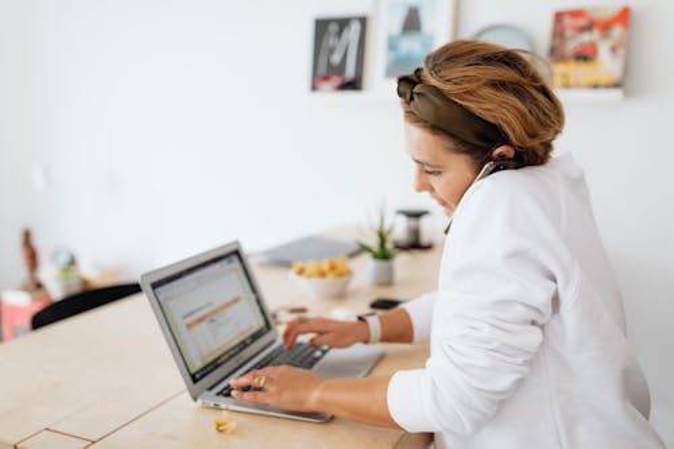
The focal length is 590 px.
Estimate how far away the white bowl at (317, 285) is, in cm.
165.4
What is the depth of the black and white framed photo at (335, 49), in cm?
265.4
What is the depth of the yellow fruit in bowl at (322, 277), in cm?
166.2
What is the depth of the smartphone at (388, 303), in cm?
160.5
